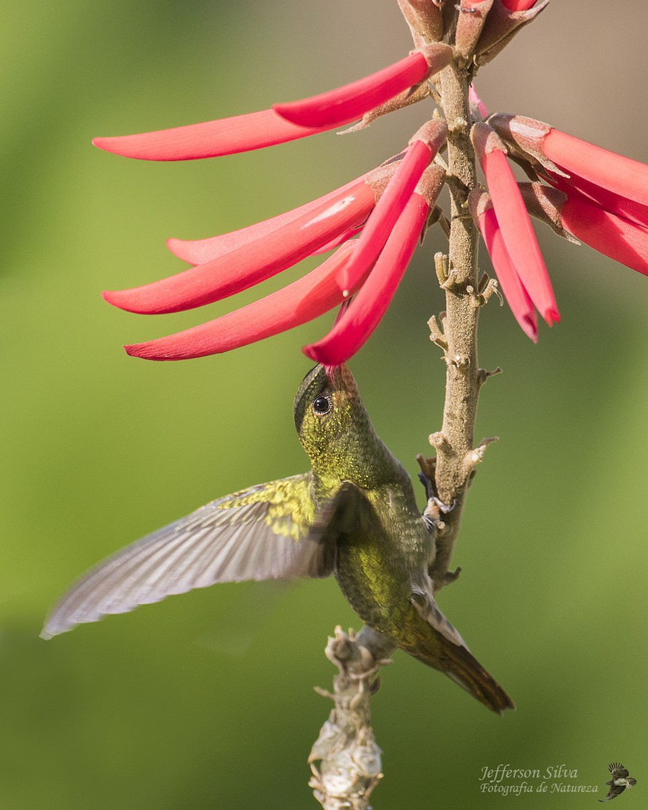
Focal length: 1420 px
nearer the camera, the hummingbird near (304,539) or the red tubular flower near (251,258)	the red tubular flower
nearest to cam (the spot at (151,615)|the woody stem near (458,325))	the woody stem near (458,325)
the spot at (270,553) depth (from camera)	0.320m
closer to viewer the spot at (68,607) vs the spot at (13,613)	the spot at (68,607)
